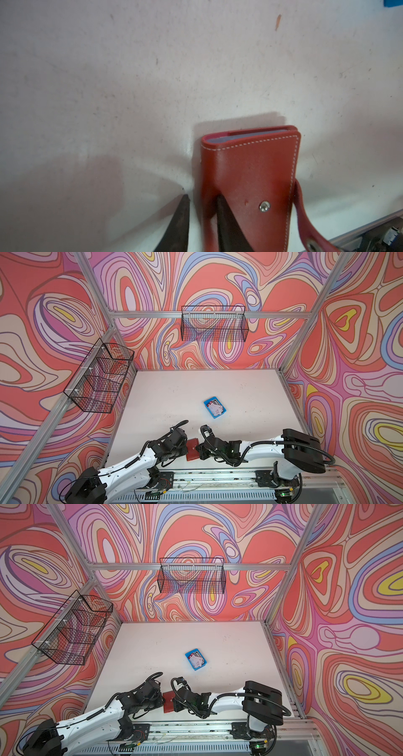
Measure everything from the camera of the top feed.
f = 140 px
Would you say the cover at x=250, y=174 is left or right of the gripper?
Right!
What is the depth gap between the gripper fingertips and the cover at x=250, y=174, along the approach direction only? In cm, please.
Estimated 0.8 centimeters.
